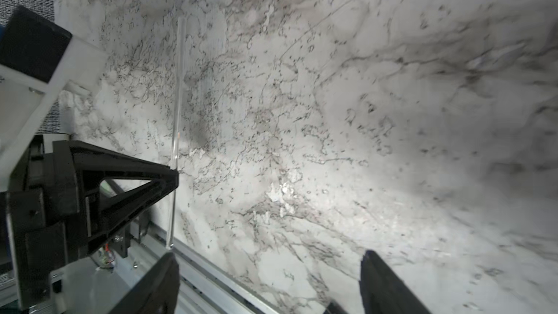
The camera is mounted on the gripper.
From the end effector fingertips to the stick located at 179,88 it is 8.9 inches.
